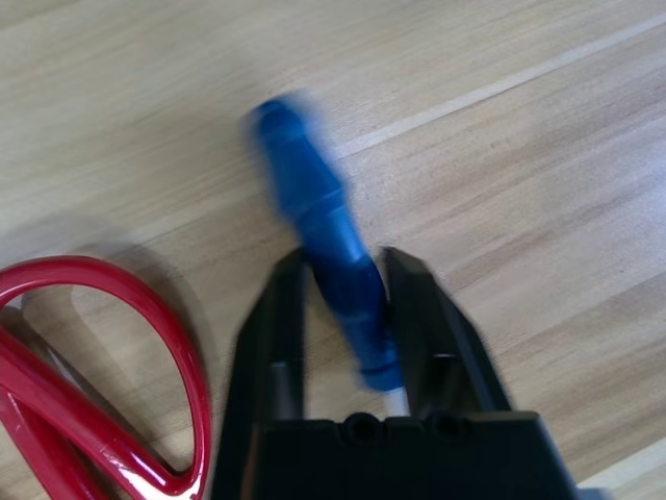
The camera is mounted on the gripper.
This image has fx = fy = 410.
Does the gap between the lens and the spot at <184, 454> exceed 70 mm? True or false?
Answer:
True.
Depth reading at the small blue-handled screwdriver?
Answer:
121 mm.
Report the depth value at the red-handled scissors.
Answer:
146 mm.
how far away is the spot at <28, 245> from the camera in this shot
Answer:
135 mm.
